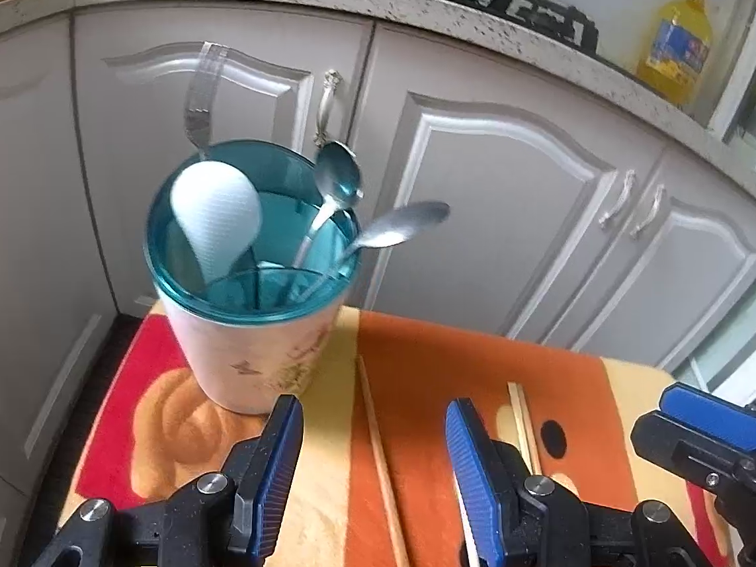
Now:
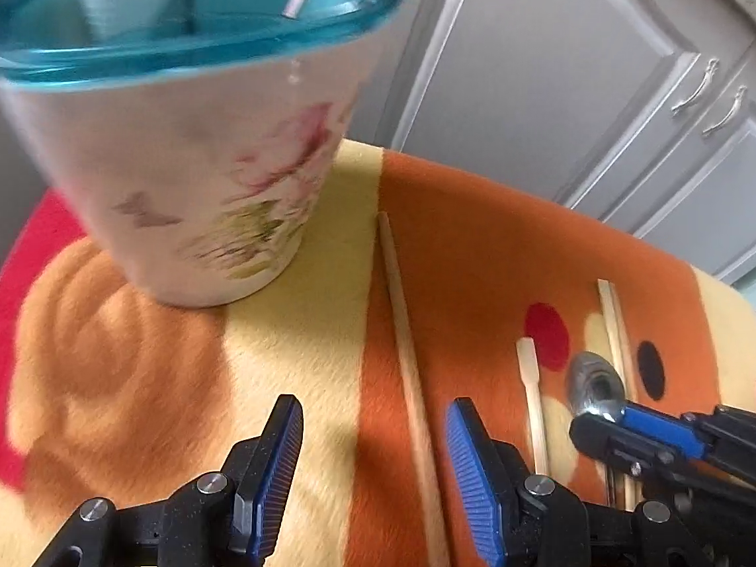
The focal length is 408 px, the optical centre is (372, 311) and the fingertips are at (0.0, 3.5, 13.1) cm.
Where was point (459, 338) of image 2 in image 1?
[411, 432]
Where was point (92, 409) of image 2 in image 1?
[192, 472]
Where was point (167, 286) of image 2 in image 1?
[239, 402]
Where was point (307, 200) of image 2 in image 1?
[317, 358]
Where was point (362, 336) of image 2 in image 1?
[349, 432]
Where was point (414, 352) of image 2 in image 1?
[381, 443]
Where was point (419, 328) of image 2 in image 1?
[384, 426]
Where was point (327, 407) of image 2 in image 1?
[326, 475]
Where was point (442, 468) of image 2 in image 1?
[406, 530]
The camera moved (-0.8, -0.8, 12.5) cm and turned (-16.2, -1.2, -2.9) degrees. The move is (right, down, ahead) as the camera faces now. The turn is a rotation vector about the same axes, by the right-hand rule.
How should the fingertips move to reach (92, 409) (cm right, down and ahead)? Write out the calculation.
Same point in image 1: (192, 472)
Lens distortion: too large to triangulate
Estimated depth: about 12.3 cm
Right of the camera: about -10.5 cm
Down from the camera: about 3.7 cm
From the fingertips = (right, down, depth) - fingertips = (-10.5, 3.7, 12.3) - (0.0, 3.5, 13.1) = (-10.5, 0.2, -0.8) cm
Between the fingers? no
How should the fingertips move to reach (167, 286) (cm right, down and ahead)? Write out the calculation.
Same point in image 1: (239, 402)
Lens distortion: large, but it has little effect on this depth
Corrected for the turn = (239, 402) rotated by (16.2, 1.2, 2.9) degrees = (250, 279)
Shift in x = 250 - 167 = 83 px
Pixels from centre = 250 - 372 = -122 px
Depth = (focal length * move right - pixels from centre * move ahead) / shift = (408 * (-0.8) - (-122) * 12.5) / 83 = (-326.4 - (-1525)) / 83 = 1198.6 / 83 = 14.4 cm
Right of the camera: about -8.0 cm
Down from the camera: about -1.0 cm
From the fingertips = (right, down, depth) - fingertips = (-8.0, -1.0, 14.4) - (0.0, 3.5, 13.1) = (-8.0, -4.5, 1.3) cm
Between the fingers? no
